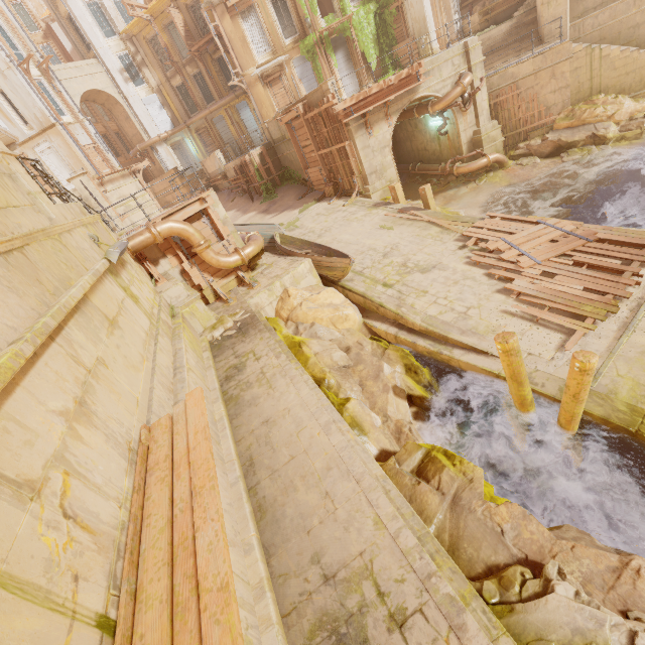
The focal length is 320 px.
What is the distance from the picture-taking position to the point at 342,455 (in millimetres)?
4543

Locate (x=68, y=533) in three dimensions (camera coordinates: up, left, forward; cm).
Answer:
(-141, 170, 216)

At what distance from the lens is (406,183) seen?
23391mm

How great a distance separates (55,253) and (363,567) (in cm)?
562

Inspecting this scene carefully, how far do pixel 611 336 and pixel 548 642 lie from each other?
261 inches

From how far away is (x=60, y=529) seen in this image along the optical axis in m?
2.13

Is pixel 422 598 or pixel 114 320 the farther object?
pixel 114 320

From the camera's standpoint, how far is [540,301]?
8617 mm

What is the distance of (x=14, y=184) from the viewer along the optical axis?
4.95m

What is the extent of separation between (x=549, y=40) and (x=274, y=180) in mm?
17199

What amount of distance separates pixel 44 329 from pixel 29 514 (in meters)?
1.72

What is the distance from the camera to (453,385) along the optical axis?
9.03m

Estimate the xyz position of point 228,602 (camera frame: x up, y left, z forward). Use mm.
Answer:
(-1658, 559, 1912)

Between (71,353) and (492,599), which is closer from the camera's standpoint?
(71,353)

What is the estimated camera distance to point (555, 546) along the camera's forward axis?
4156 millimetres

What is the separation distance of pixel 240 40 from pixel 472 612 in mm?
31285

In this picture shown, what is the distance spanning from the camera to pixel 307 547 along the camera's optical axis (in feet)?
12.3

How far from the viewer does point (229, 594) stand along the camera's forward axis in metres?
1.95

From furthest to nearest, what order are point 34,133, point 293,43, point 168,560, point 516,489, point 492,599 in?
point 34,133, point 293,43, point 516,489, point 492,599, point 168,560

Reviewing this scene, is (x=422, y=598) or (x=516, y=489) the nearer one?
(x=422, y=598)

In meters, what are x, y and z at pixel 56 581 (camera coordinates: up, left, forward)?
(-1.53, 1.57, 1.91)

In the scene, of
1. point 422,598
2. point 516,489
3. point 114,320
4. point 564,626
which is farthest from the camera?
point 516,489

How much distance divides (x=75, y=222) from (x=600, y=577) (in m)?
9.57
